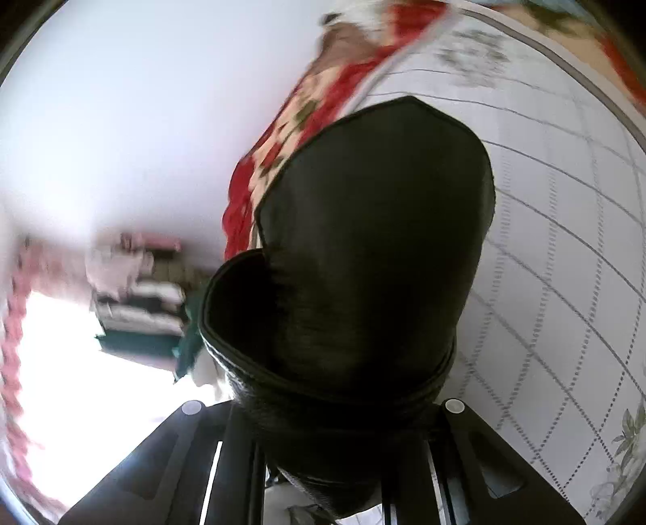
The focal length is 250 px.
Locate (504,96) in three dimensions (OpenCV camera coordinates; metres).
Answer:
(0.231, -0.222, 0.200)

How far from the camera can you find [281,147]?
2.601 feet

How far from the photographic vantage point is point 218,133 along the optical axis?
1.05 metres

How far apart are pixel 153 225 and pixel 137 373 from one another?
3.619 feet

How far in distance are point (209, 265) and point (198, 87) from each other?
158.0 centimetres

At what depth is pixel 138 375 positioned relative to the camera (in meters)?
1.35

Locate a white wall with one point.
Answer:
(120, 121)

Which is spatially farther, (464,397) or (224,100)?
(224,100)

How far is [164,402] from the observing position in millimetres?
1382

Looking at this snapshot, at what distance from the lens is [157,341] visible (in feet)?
4.61

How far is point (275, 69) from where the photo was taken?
0.81 metres

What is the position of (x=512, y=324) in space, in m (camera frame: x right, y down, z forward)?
(0.184, 0.053, 0.192)

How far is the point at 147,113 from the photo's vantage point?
2.733 ft

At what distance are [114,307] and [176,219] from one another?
30.56 inches

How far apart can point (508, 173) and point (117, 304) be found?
1.98 m

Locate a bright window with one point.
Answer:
(81, 384)

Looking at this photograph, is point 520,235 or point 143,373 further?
point 143,373

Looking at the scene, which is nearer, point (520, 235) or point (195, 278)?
point (520, 235)

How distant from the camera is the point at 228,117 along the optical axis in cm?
98.2
